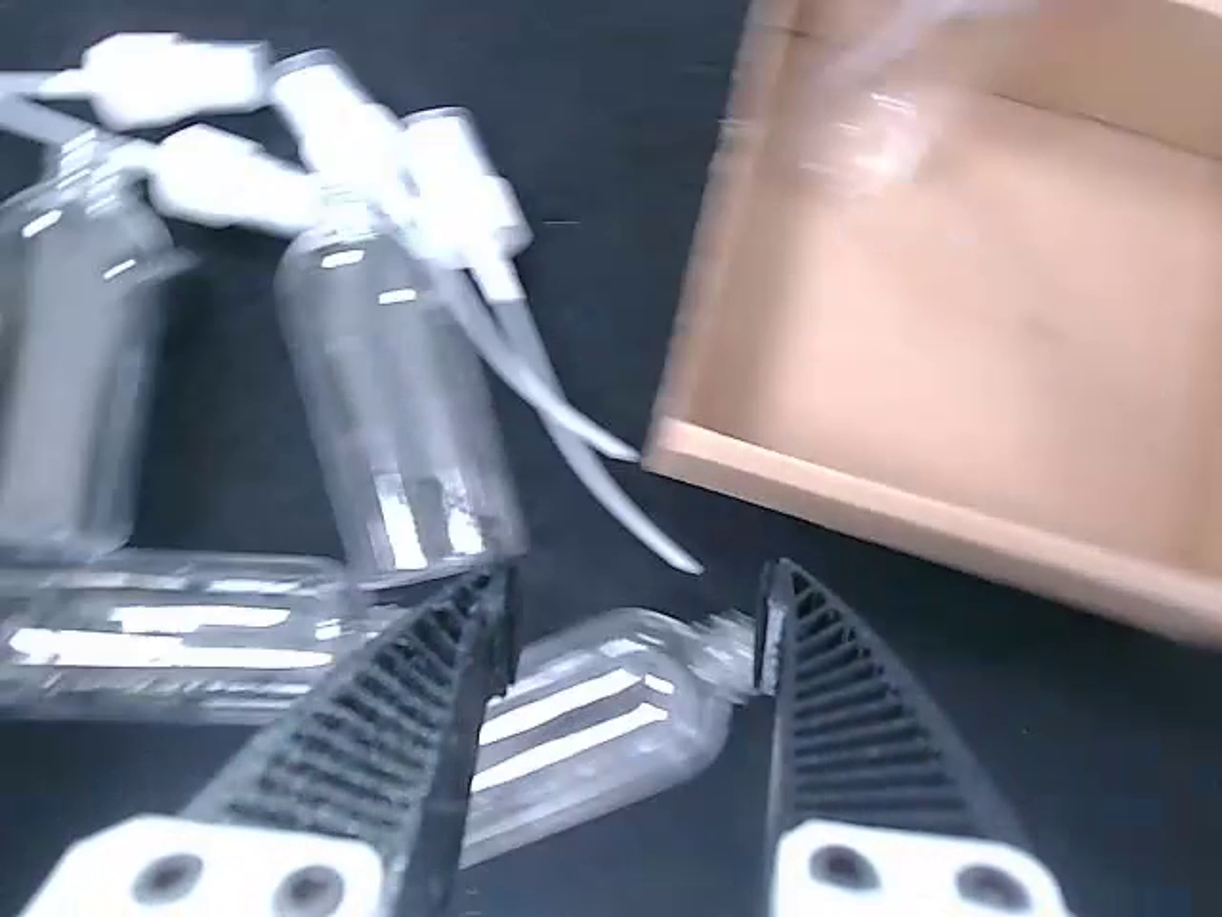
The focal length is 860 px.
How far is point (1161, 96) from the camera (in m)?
0.252
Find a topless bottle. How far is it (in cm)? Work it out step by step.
Position in the image: (571, 726)
Opposite edges: (562, 631), (630, 803)
Apparent size = √((630 - 562)² + (803 - 631)²) = 185 px
True size ≈ 4.8 cm
Depth = focal length · true size / apparent size = 860 · 4.8 / 185 = 22.3 cm
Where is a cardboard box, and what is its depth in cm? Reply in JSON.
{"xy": [862, 507], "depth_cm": 18.5}
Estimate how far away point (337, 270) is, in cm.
23.8
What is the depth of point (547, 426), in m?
0.240
